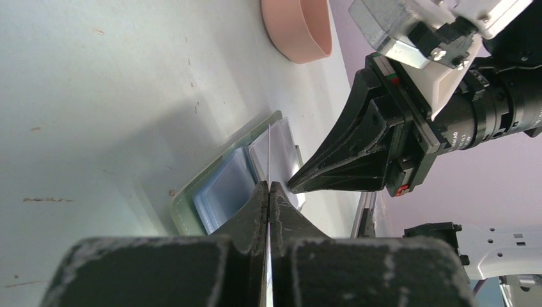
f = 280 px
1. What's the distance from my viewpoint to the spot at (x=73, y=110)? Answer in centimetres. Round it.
11 centimetres.
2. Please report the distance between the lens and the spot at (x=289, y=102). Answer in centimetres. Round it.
31 centimetres.
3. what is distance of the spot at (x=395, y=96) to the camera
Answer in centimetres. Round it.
17 centimetres.
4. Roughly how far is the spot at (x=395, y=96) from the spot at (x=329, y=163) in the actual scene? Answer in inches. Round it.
3 inches.
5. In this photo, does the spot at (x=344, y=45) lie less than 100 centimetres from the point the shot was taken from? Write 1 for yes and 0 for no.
1
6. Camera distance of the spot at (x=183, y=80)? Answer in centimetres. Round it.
17 centimetres.
